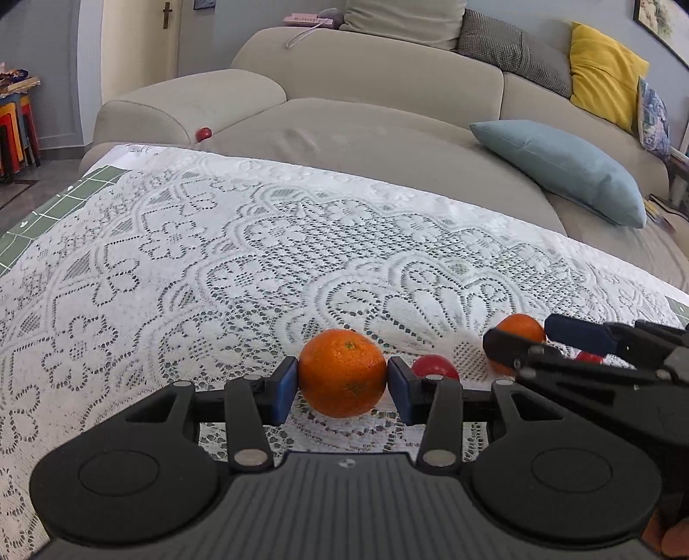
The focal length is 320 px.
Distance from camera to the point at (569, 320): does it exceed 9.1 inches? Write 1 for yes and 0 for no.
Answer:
0
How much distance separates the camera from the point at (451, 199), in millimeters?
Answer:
421 millimeters
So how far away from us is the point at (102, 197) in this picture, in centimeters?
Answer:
31.1 centimeters
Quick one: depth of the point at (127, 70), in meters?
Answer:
1.502 meters
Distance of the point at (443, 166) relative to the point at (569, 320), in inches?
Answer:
16.7 inches
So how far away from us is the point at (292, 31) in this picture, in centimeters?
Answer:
89.7 centimeters
